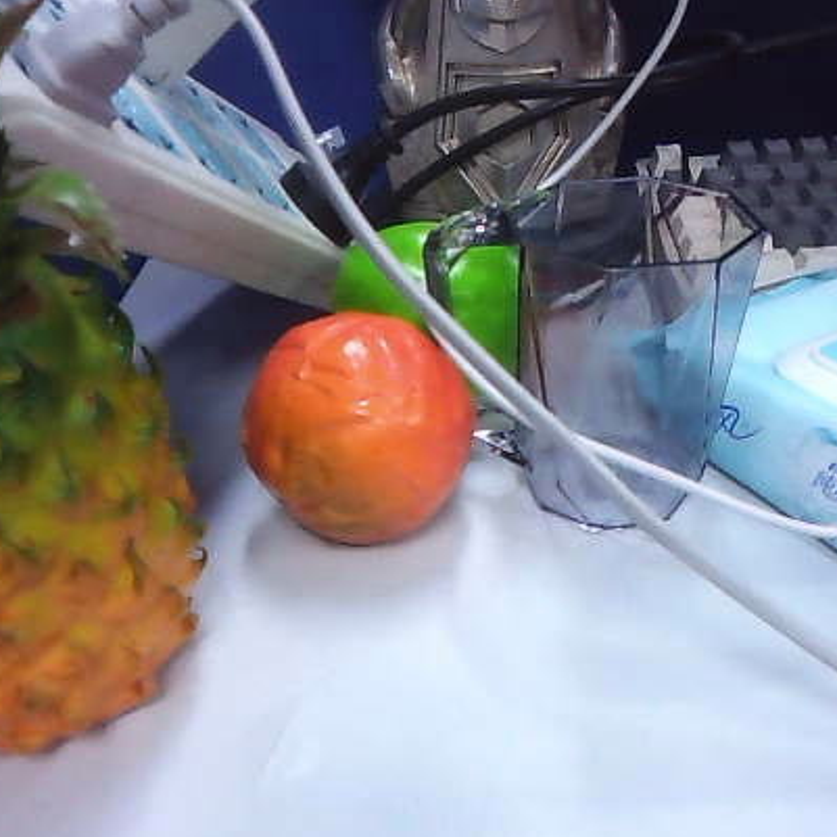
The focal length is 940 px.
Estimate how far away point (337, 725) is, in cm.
26.9
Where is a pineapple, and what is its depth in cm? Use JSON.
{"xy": [3, 533], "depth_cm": 21.5}
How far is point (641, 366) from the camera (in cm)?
29.7
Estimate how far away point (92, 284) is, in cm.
23.7
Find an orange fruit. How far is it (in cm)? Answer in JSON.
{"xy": [360, 412], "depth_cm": 28.8}
